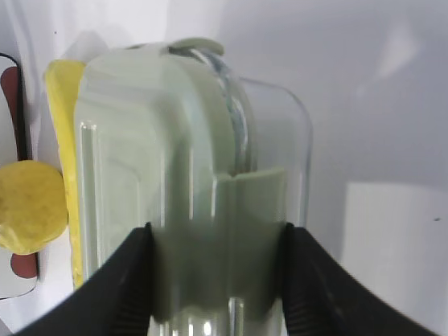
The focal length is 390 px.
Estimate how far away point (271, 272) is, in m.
0.104
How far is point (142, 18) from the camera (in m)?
0.223
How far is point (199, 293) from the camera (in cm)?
10.0
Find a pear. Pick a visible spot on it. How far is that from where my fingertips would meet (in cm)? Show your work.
Where the fingertips would meet: pixel (217, 250), depth ≈ 12.1 cm
Pear: pixel (14, 208), depth ≈ 29.3 cm
Ahead = object depth - fingertip depth = 29.3 - 12.1 = 17.2 cm
Right of the fingertips ≈ -15.1 cm
Down from the fingertips ≈ 0.5 cm
Distance = sqrt(ahead^2 + right^2 + down^2) = sqrt(17.2^2 + (-15.1)^2 + 0.5^2) = 22.9 cm
